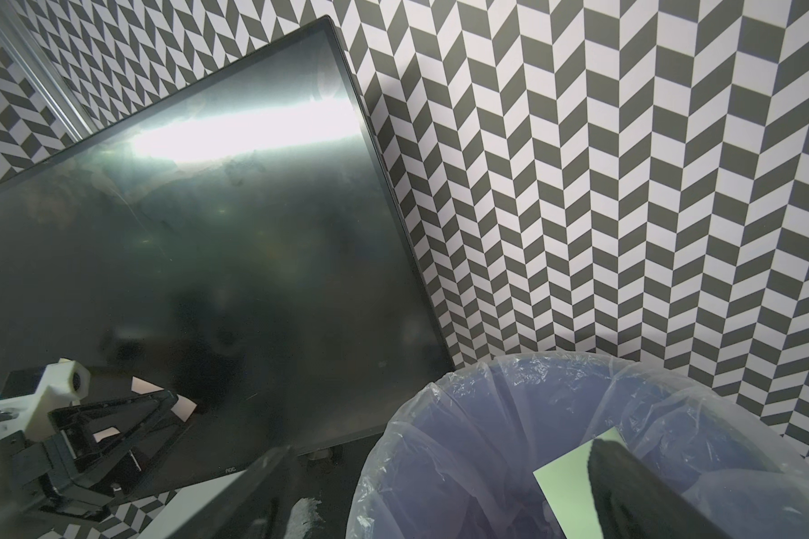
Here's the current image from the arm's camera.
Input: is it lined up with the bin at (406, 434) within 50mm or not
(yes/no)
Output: no
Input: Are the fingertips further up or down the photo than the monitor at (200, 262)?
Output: down
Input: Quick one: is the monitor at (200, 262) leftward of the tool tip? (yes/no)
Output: yes
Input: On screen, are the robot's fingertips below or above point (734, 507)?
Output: above
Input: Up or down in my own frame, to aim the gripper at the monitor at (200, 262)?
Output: down
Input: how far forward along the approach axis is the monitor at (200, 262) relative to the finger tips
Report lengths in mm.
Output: approximately 195mm
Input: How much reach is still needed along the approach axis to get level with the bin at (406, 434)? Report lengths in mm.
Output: approximately 101mm
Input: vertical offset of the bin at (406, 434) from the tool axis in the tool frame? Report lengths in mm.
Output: down 120mm
